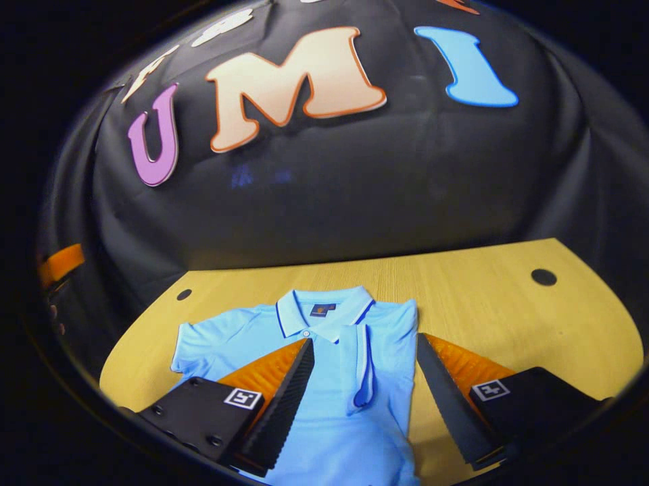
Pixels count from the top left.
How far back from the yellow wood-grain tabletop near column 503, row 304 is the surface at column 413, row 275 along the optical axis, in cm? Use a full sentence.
Measured from the camera, the surface at column 413, row 275 sits behind the yellow wood-grain tabletop near column 503, row 304 by 14 centimetres.
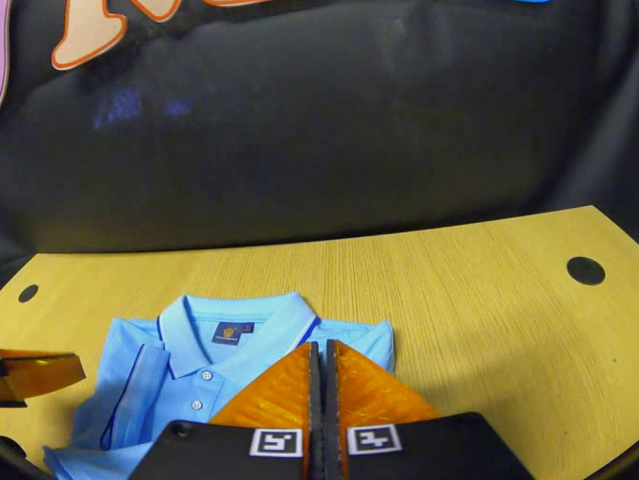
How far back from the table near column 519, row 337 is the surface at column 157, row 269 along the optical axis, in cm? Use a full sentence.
Measured from the camera, the surface at column 157, row 269 sits behind the table near column 519, row 337 by 16 centimetres.
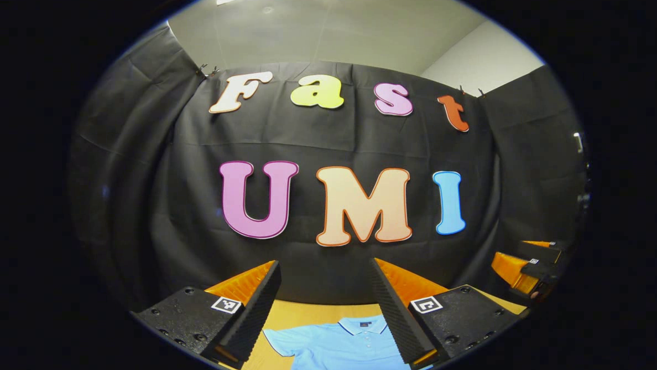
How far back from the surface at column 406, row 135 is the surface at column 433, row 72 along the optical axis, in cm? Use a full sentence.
Measured from the camera, the surface at column 433, row 72 sits behind the surface at column 406, row 135 by 107 centimetres.
